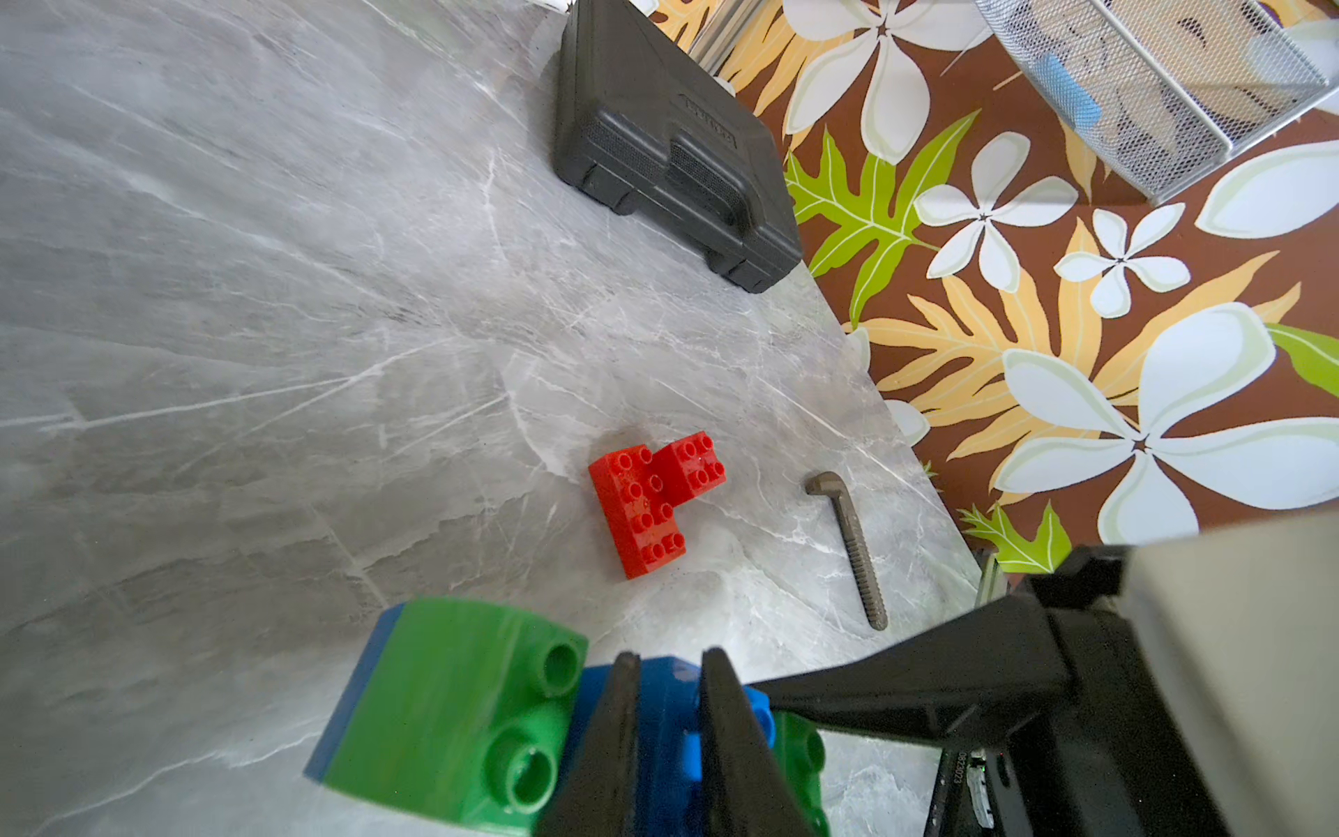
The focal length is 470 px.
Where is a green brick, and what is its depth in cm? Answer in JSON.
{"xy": [448, 751], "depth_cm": 8.1}
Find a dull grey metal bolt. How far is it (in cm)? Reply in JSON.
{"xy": [825, 483], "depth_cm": 40.2}
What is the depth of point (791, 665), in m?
0.309
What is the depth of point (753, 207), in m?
0.411
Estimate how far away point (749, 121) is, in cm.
47.7
